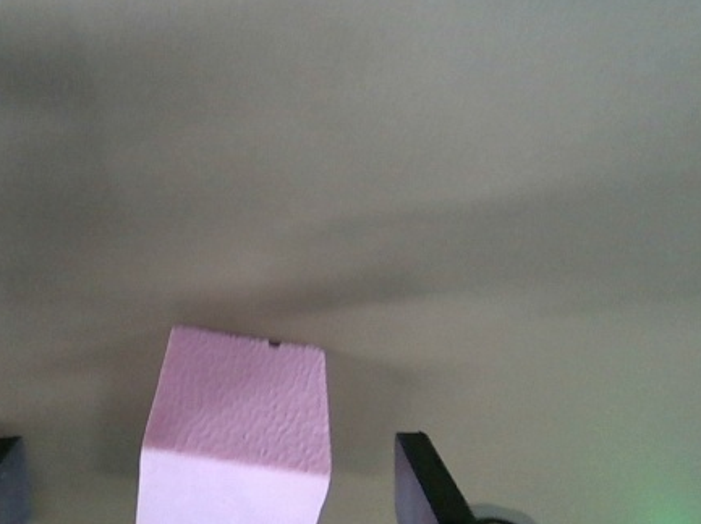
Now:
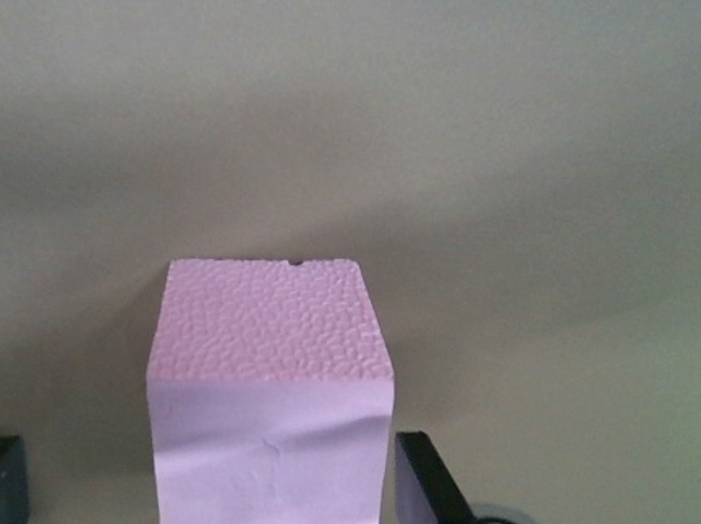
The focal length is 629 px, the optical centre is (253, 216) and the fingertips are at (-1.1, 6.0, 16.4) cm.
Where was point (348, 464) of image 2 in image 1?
out of view
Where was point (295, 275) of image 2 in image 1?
[271, 359]
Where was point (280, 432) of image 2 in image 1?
[237, 500]
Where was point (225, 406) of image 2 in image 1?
[199, 476]
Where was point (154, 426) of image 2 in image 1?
[143, 480]
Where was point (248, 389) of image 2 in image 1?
[218, 467]
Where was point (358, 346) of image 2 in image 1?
[309, 442]
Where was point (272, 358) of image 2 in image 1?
[241, 442]
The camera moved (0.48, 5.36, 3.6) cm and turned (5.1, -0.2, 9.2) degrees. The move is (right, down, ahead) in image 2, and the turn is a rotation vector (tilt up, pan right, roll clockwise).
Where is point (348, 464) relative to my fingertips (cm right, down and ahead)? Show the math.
Same point in image 1: out of view, so can't triangulate
Depth by eye ~ 15.3 cm
Right of the camera = (x - centre x) * depth / focal length = (348 - 253) * 15.3 / 629 = 2.3 cm
Down from the camera = (y - centre y) * depth / focal length = (464 - 216) * 15.3 / 629 = 6.0 cm
From the fingertips = (right, down, depth) - fingertips = (2.3, 6.0, 15.3) - (-1.1, 6.0, 16.4) = (3.4, 0.0, -1.1) cm
Would the fingertips close on that exact spot? maybe
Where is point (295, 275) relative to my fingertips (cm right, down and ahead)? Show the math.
Same point in image 1: (271, 359)
Lens distortion: small
Without the rotation = (271, 359) rotated by (-5.1, 0.2, -9.2) degrees = (301, 414)
Shift in y = 414 - 275 = 139 px
Pixels from centre = 414 - 216 = 198 px
Depth = (focal length * move down - pixels from centre * move ahead) / shift = (629 * 5.36 - 198 * 3.6) / 139 = (3371.44 - 712.8) / 139 = 2658.64 / 139 = 19.1 cm
Right of the camera = (x - centre x) * depth / focal length = (295 - 253) * 19.1 / 629 = 1.3 cm
Down from the camera = (y - centre y) * depth / focal length = (275 - 216) * 19.1 / 629 = 1.8 cm
From the fingertips = (right, down, depth) - fingertips = (1.3, 1.8, 19.1) - (-1.1, 6.0, 16.4) = (2.4, -4.2, 2.7) cm
Would the fingertips close on that exact spot? no
